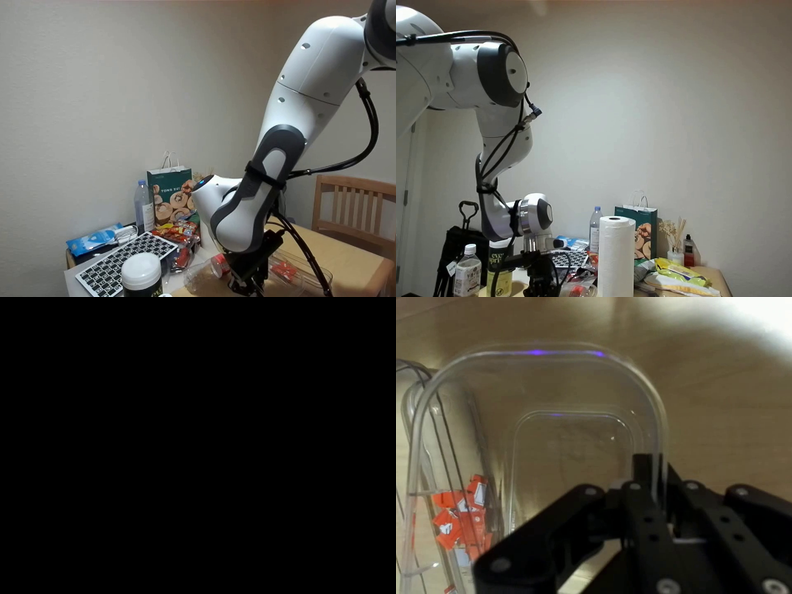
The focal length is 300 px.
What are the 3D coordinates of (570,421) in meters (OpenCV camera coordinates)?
(-0.019, -0.020, 0.242)

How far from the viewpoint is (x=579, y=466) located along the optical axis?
9.70 inches

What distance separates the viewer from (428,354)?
0.283 meters

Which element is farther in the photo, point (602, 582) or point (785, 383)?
point (785, 383)

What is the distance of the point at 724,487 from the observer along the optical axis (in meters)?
0.207

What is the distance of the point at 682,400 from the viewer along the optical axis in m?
0.207

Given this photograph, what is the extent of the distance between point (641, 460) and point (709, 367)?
92mm

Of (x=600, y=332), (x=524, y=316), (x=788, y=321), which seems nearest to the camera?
(x=788, y=321)

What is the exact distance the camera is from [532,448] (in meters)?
0.258

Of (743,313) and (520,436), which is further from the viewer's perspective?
(520,436)

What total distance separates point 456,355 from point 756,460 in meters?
0.258

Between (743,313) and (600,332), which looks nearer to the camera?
(743,313)

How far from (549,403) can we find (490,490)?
99mm

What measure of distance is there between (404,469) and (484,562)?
0.293 m

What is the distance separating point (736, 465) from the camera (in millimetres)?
201

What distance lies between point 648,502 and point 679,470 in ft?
0.377

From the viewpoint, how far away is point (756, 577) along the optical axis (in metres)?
0.070

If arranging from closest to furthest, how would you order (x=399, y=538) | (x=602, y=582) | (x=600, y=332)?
(x=602, y=582), (x=600, y=332), (x=399, y=538)

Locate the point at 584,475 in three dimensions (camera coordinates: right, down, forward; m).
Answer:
(-0.008, 0.024, 0.247)

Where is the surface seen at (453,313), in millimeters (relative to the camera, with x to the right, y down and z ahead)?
(-122, -115, 265)

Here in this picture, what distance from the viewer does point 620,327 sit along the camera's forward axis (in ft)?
0.702

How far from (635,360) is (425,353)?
0.201 m

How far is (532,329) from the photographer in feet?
0.786
